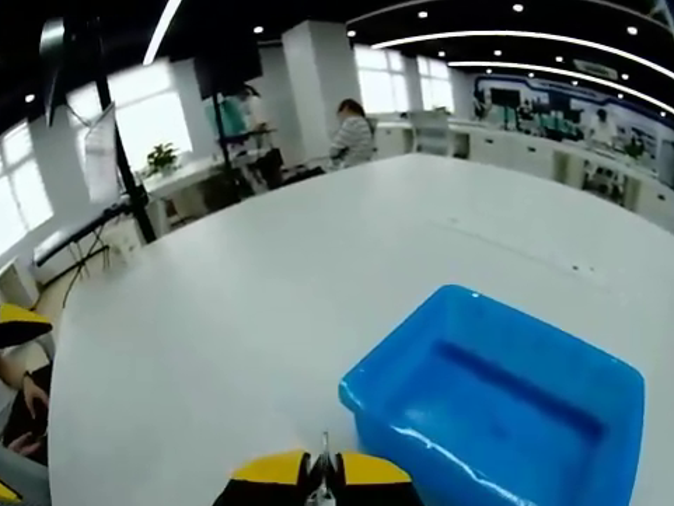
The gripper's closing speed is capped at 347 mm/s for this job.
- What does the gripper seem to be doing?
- Possibly reaching toward a bin
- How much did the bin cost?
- The photo can't tell us that.
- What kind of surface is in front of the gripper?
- A large white tabletop
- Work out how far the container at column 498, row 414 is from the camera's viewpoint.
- Approx. 15.3 cm
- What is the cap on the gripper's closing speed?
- 347 mm/s
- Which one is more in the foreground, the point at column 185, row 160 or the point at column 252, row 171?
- The point at column 252, row 171
